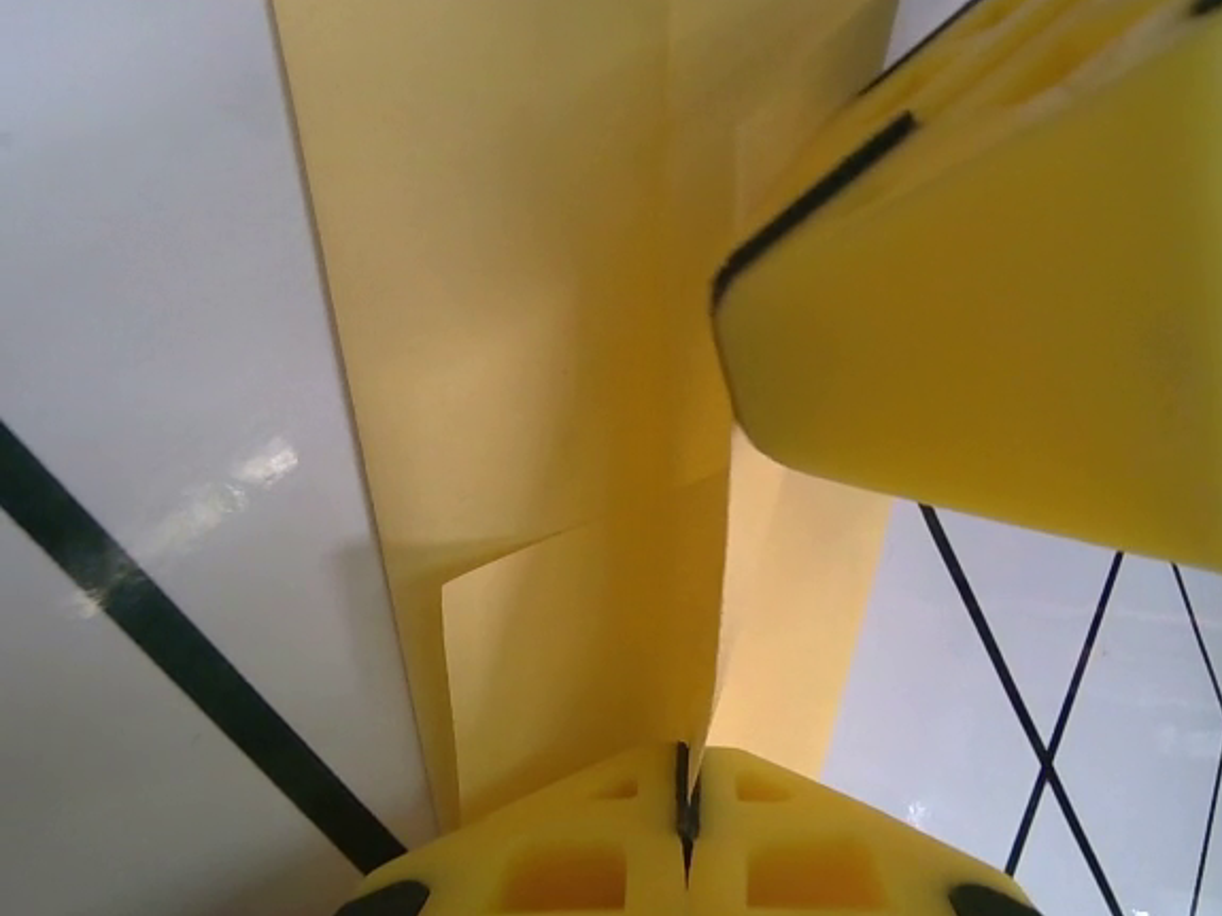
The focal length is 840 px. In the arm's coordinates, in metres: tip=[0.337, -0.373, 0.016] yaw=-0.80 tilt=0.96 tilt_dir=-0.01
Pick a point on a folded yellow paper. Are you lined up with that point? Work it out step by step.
Folded yellow paper: at (530, 287)
Spot straight below the gripper: (637, 779)
Error right in the picture ≈ -0.019 m
Error up in the picture ≈ 0.055 m
Picture right, in the arm's axes = (cos(yaw), sin(yaw)) = (cos(-0.80), sin(-0.80)) = (0.697, -0.717)
Picture up, in the arm's axes = (-sin(yaw), cos(yaw)) = (0.717, 0.697)
Move = error right × picture right + error up × picture up = -0.019 × (0.697, -0.717) + 0.055 × (0.717, 0.697) = (0.026, 0.052) m
Target = tip + move = (0.337, -0.373) + (0.026, 0.052) = (0.363, -0.321) m
Distance to move = √(0.026² + 0.052²) = 0.058 m
Lined up (within 0.02 m)? 0.058 ≥ 0.02, so no
